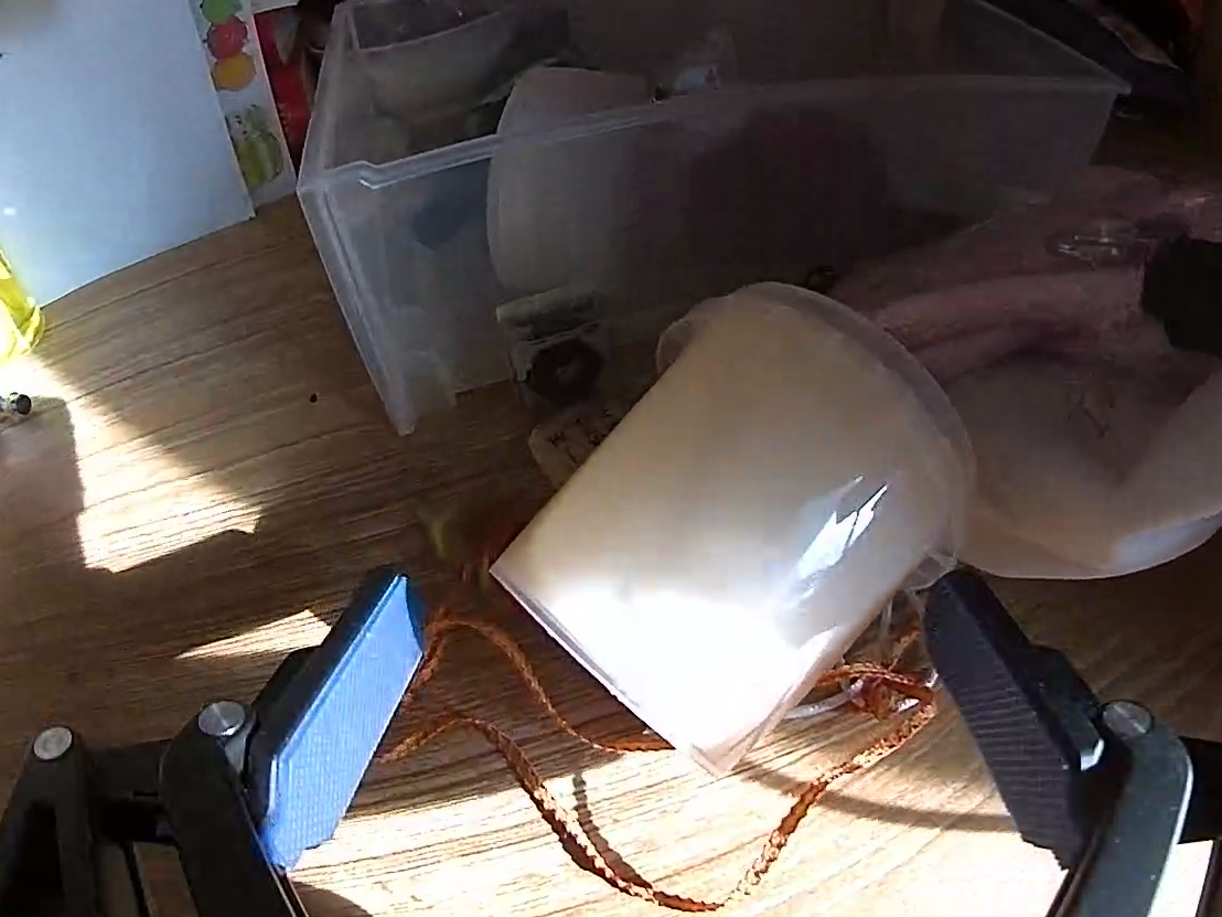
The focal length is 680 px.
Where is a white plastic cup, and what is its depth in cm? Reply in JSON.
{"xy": [794, 468], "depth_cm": 9.6}
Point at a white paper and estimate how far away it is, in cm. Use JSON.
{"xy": [108, 189], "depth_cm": 20.3}
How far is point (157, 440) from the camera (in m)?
0.17
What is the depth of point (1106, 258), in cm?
10.9
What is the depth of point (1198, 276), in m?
0.08
